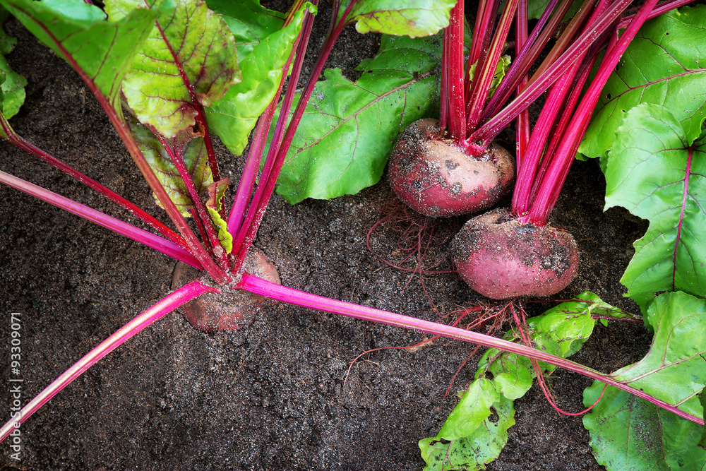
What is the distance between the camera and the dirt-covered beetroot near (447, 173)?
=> I'd say 31.4 centimeters.
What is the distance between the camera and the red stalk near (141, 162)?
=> I'd say 25.1 centimeters.
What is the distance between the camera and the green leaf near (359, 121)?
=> I'd say 33.4 centimeters.
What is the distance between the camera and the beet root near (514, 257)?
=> I'd say 31.1 centimeters.
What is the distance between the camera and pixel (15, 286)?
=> I'd say 34.3 centimeters.
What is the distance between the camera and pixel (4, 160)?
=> I'd say 34.5 centimeters.
